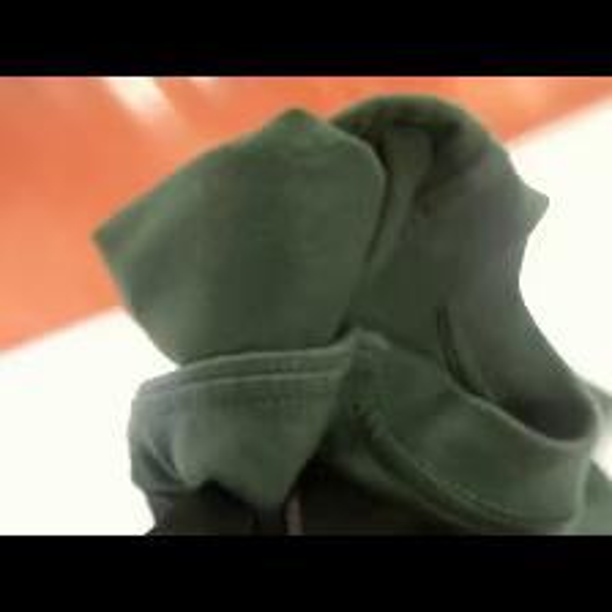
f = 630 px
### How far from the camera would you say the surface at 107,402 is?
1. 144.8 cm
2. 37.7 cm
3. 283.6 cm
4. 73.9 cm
4.

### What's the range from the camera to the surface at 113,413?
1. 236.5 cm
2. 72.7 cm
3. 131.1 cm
2.

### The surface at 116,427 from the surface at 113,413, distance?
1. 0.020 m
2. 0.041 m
1.

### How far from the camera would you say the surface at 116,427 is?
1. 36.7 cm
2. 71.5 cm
2.

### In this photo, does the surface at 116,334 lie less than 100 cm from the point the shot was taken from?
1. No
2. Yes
2.

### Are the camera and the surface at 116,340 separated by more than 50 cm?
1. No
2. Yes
2.

